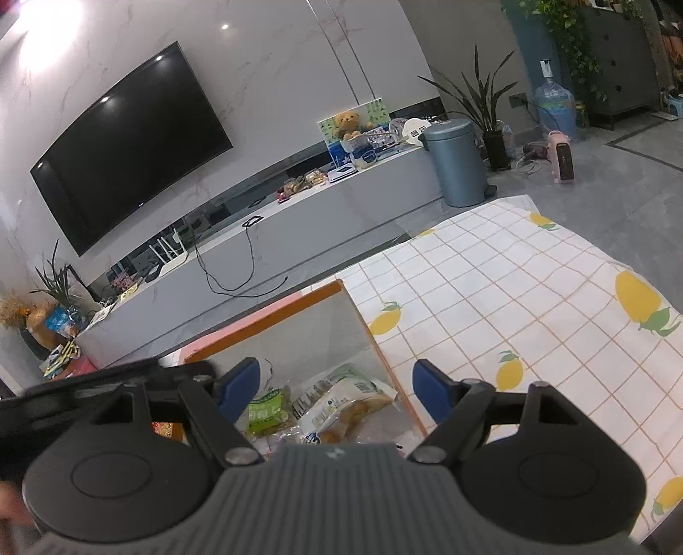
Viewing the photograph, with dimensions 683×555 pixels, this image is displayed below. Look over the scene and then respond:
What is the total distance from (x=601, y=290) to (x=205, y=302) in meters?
1.715

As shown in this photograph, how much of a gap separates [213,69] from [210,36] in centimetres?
20.1

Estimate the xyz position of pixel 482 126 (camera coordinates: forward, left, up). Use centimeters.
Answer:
(152.2, -82.5, 91.8)

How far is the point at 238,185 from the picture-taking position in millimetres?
1660

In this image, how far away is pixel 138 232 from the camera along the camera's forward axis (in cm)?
163.5

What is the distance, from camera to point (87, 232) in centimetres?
146.2

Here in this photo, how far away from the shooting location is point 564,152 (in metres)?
1.115

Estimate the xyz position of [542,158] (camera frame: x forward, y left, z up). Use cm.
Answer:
(151.1, -122.9, 77.5)

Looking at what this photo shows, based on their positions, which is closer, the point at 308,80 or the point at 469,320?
the point at 469,320

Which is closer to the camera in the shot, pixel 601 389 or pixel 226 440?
pixel 226 440

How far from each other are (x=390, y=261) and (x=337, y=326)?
0.719 ft

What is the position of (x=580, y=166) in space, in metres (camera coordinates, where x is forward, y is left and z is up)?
(1.268, -1.320, 0.656)

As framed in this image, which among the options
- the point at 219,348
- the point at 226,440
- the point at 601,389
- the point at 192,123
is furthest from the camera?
the point at 192,123

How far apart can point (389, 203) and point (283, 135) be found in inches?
26.61

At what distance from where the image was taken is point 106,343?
64.82 inches

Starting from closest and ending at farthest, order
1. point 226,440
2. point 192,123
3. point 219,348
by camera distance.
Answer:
point 226,440
point 219,348
point 192,123

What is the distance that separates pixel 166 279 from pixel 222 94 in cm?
102.9

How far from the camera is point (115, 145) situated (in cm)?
128.2

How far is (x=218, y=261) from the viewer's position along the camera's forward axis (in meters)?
1.559

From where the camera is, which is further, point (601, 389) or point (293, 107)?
point (293, 107)

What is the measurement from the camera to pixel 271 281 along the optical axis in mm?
1655

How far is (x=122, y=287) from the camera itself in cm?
177.1

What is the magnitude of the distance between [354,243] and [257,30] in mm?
1276
